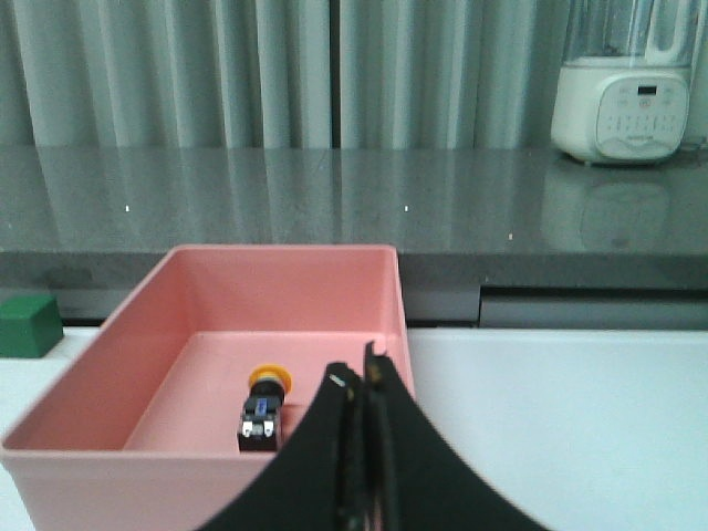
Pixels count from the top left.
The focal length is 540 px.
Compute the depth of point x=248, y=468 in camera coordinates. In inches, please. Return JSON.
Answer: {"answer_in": 11.7}
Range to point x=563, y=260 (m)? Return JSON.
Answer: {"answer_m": 0.585}
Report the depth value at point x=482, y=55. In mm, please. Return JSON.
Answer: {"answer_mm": 1138}
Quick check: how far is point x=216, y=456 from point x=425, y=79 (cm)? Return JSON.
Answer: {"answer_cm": 99.9}
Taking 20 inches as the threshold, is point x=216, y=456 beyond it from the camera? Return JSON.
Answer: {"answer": false}
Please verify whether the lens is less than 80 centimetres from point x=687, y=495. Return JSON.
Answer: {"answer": true}
